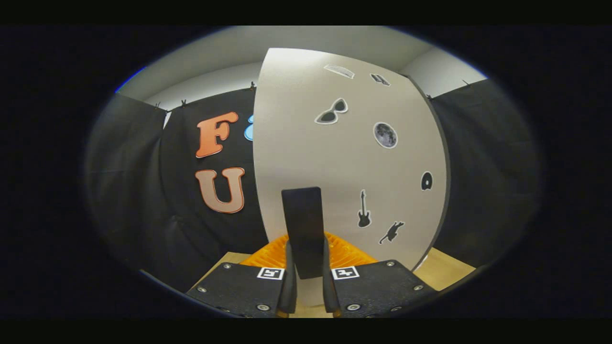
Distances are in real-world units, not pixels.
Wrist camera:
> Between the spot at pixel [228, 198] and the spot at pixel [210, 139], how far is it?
They're about 0.411 metres apart.
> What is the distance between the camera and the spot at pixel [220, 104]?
I'd say 0.762 metres.
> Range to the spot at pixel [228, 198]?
I'd say 0.760 metres.
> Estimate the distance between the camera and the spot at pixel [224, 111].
Roughly 0.761 metres.
